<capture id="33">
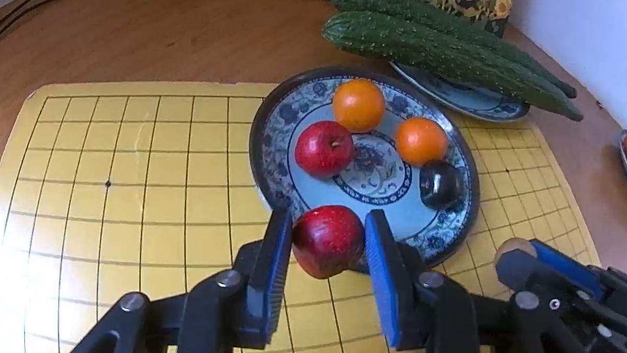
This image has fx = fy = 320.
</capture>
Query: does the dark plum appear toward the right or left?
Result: Right
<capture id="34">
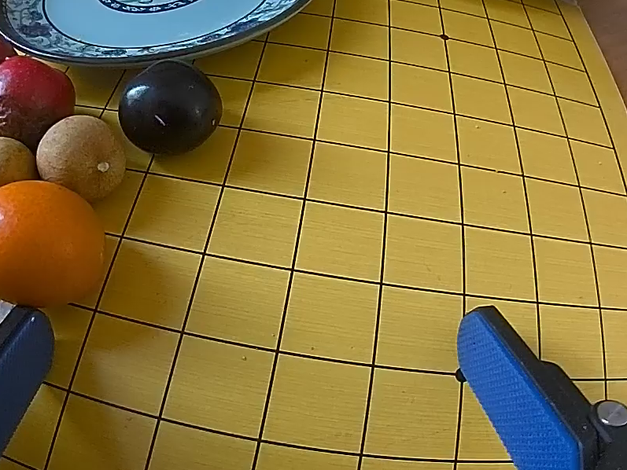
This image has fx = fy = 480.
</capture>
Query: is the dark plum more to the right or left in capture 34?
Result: Left
